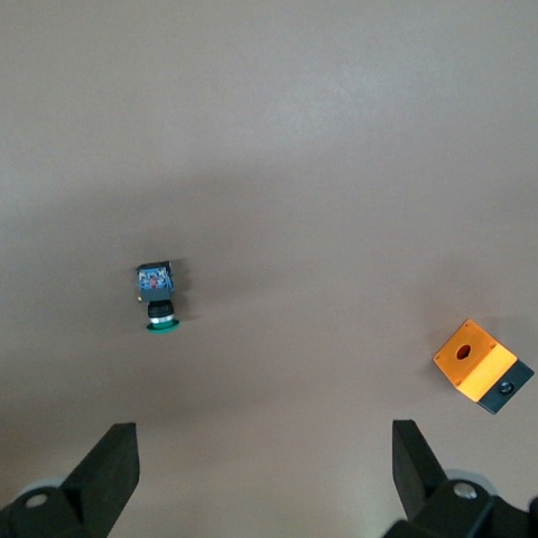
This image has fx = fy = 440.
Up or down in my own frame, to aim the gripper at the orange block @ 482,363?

down

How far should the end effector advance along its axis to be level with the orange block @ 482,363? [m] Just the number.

0.319

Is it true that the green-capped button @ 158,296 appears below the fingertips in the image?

no

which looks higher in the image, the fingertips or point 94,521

the fingertips

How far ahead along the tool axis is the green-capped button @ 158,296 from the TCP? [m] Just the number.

0.325

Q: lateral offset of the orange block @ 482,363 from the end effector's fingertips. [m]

right 0.229

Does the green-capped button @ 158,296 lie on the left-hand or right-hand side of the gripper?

left

